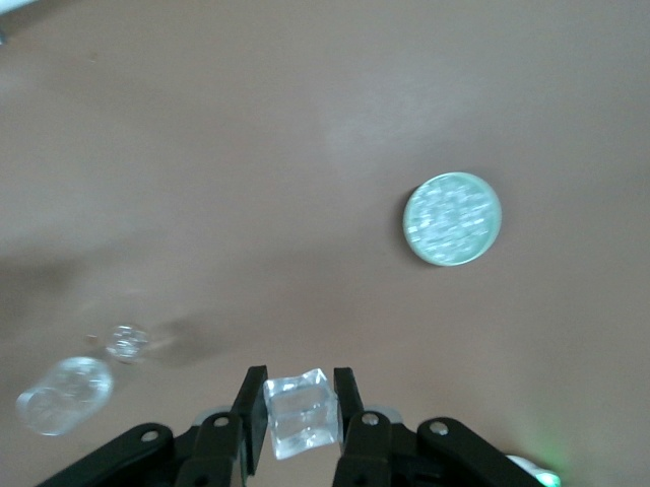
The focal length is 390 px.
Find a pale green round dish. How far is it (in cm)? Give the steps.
Location: (452, 213)
Endpoints: (403, 219), (501, 219)
Apparent size = 501 - 403 = 98 px
Physical size ~ 14.0 cm
Depth = focal length * physical size / apparent size = 390 * 14.0 / 98 = 55.7 cm
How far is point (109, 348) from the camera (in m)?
0.658
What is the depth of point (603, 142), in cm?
59.7
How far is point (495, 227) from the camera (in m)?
0.567
